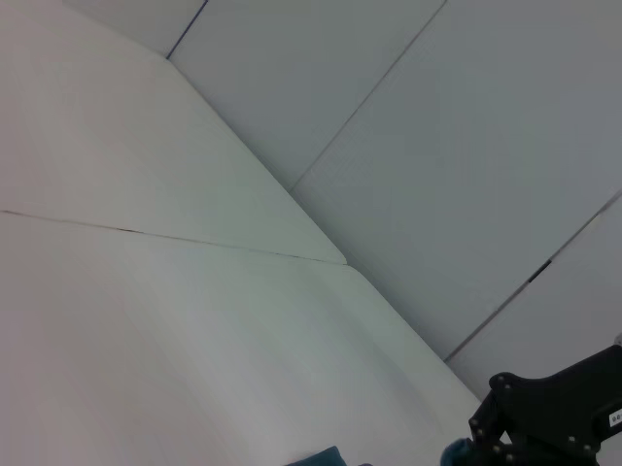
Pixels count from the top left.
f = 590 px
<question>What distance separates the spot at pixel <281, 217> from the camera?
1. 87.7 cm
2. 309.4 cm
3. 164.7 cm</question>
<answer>1. 87.7 cm</answer>
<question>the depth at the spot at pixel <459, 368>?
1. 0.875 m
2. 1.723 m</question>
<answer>1. 0.875 m</answer>
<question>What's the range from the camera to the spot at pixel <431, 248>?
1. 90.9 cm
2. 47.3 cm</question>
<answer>1. 90.9 cm</answer>
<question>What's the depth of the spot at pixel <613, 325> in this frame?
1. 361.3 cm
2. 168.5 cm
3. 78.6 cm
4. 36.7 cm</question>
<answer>3. 78.6 cm</answer>
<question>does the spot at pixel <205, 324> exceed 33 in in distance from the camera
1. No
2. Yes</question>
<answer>1. No</answer>
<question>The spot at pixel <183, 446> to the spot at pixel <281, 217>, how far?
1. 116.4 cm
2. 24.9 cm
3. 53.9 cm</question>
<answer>3. 53.9 cm</answer>
